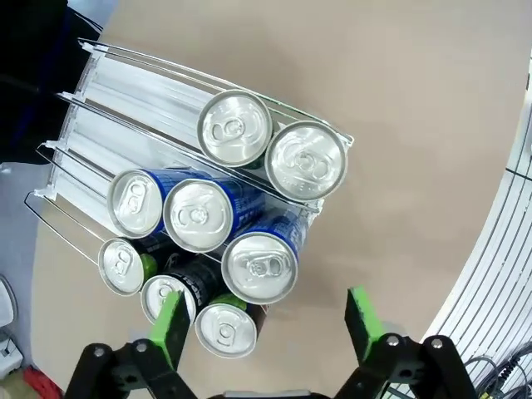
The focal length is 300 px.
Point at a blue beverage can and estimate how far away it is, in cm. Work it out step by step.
Pixel: (137, 194)
Edge pixels: (157, 169), (160, 230)
Size in the image = sqrt((160 - 157)^2 + (230 - 169)^2) = 61 px
Physical size: about 4.6 cm
Distance = focal length * physical size / size in the image = 300 * 4.6 / 61 = 22.6 cm
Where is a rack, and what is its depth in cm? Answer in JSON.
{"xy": [193, 86], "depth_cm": 33.2}
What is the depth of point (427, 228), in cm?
31.2
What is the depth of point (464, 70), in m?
0.286
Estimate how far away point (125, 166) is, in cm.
35.5
